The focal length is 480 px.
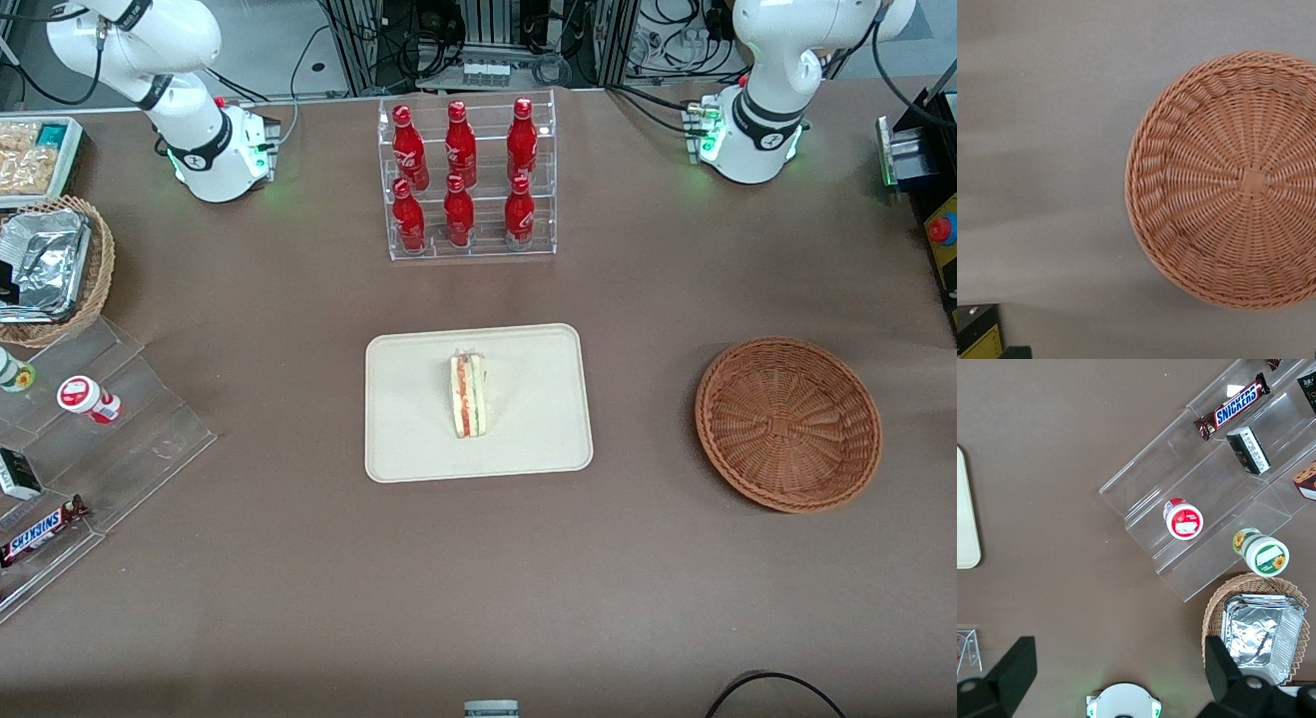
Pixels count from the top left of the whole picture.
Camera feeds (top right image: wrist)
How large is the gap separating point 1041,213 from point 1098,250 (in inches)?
3.38

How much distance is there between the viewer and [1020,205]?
63.9cm

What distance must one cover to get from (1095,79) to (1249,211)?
0.247m

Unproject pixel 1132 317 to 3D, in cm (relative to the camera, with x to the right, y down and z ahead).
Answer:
(-0.4, 18.2, 62.9)

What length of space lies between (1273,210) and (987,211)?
36.4 centimetres

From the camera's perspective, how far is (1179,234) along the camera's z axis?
0.586m

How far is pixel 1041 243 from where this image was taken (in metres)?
0.640

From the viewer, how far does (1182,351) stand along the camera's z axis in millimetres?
621

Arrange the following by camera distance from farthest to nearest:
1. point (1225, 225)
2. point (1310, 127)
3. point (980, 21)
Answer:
point (980, 21) → point (1225, 225) → point (1310, 127)

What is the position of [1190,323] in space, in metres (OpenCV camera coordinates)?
(0.071, 0.189, 0.615)

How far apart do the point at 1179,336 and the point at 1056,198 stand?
23.9 cm

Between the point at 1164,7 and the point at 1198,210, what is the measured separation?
9.61 inches

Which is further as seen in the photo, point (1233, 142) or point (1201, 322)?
point (1201, 322)

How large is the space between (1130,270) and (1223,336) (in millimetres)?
148

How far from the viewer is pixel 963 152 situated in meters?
0.645

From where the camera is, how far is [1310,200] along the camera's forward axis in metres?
0.553

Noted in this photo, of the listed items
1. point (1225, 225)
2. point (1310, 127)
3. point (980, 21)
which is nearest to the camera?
point (1310, 127)

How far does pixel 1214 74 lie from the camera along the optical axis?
1.724ft

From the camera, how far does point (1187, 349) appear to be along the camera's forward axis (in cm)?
62.0

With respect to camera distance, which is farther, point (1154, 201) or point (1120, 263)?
point (1120, 263)

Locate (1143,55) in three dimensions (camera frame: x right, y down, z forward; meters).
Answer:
(0.011, -0.148, 0.588)

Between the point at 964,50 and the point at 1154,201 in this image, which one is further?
the point at 964,50

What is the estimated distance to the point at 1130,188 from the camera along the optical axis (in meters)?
0.552
